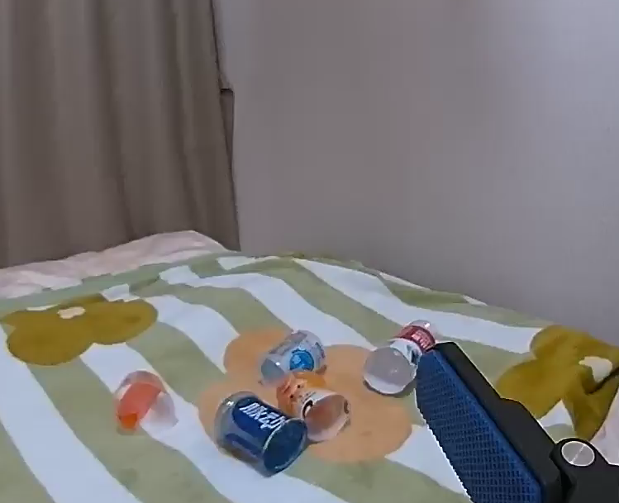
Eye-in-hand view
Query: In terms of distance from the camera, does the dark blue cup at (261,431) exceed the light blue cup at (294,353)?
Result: No.
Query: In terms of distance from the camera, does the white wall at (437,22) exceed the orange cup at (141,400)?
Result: Yes.
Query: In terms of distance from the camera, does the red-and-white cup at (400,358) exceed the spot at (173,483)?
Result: Yes.
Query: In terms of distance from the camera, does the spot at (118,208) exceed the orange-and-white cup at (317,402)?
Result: Yes.
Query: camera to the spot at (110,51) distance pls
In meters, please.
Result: ~1.152m.
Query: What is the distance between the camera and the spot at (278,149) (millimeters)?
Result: ~1250mm.
